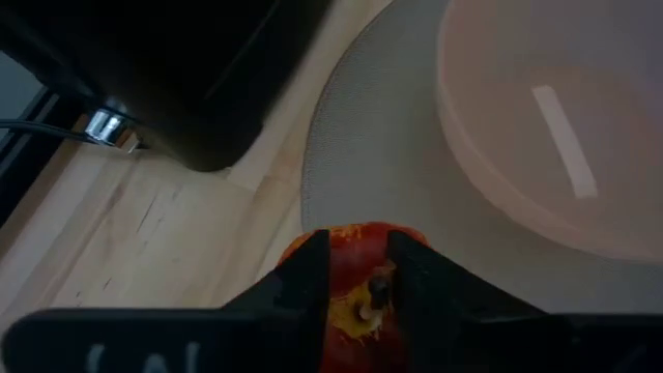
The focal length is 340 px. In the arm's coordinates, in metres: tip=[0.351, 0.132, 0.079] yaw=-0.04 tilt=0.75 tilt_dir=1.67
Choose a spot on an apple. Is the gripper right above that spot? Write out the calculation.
Apple: at (356, 290)
Spot straight below the gripper: (364, 248)
Error right in the image: about -0.002 m
Error up in the image: about -0.013 m
Image right, in the arm's axes = (cos(yaw), sin(yaw)) = (cos(-0.04), sin(-0.04)) = (0.999, -0.040)
Image up, in the arm's axes = (-sin(yaw), cos(yaw)) = (0.040, 0.999)
Move = error right * image right + error up * image up = -0.002 * (0.999, -0.040) + (-0.013) * (0.040, 0.999) = (-0.003, -0.013) m
New position = tip + move = (0.351, 0.132) + (-0.003, -0.013) = (0.348, 0.119) m
Distance to move = sqrt((-0.003)^2 + (-0.013)^2) = 0.013 m
Lined up (within 0.02 m)? 0.013 < 0.02, so yes
